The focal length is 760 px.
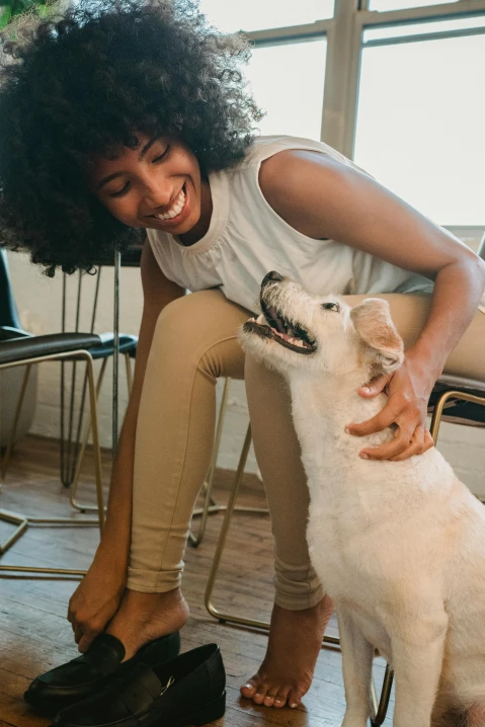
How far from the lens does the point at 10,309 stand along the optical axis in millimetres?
2383

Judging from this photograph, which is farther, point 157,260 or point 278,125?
point 278,125

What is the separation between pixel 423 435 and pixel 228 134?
623 mm

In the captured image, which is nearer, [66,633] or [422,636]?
[422,636]

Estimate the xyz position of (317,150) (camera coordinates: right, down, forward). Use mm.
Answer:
(117, -334, 1196)

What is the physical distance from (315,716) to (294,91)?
2428 millimetres

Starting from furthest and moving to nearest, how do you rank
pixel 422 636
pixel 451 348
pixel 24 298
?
pixel 24 298, pixel 451 348, pixel 422 636

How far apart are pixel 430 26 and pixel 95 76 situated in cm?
189

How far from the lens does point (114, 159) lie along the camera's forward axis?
1.19 meters

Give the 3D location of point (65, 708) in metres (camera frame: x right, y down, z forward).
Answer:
(-0.23, 0.45, 0.99)

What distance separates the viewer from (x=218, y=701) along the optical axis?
3.53ft

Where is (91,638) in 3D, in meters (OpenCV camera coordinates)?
(-0.23, 0.42, 1.15)

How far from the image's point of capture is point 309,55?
293 cm

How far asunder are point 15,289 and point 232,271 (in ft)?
8.54

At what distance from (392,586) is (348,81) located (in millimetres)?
2372

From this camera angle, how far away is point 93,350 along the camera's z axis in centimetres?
218

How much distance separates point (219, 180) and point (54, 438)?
2456mm

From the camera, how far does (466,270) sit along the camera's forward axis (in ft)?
3.60

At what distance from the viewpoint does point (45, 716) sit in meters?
1.06

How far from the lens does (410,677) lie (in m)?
0.85

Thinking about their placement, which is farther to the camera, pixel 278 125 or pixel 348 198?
pixel 278 125

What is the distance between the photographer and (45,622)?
1.43 meters

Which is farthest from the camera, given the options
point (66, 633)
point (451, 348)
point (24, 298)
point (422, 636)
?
point (24, 298)
